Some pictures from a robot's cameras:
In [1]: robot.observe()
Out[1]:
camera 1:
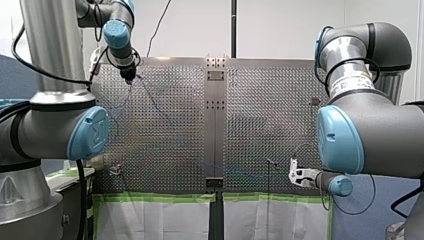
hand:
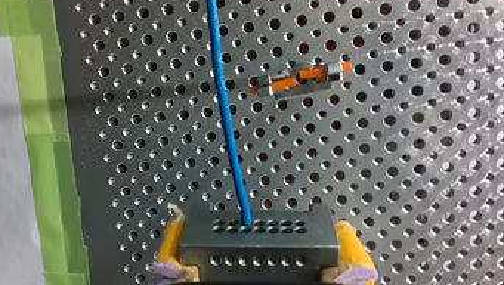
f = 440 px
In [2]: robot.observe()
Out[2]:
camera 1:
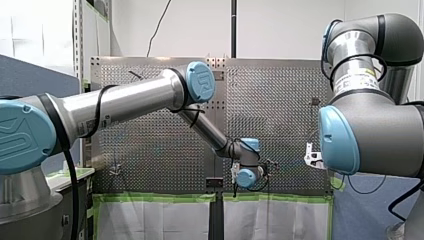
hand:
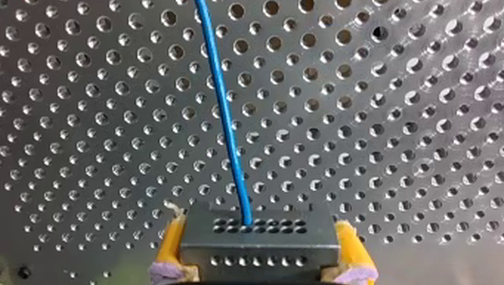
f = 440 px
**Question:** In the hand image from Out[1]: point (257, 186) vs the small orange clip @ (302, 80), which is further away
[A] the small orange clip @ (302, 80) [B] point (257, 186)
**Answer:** [B]

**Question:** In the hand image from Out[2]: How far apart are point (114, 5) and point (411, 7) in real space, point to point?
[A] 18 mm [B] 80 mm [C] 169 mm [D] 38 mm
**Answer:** [C]

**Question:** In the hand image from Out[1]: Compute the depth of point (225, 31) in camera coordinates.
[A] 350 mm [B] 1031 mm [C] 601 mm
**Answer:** [A]

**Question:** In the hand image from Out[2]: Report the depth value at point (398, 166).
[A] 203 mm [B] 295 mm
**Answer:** [B]

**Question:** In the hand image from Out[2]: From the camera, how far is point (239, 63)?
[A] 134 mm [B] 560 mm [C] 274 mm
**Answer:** [C]

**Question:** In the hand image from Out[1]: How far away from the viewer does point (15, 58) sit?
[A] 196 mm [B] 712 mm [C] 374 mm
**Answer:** [C]

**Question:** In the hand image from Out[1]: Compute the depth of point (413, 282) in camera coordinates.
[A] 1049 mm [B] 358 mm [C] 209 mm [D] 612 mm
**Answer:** [B]

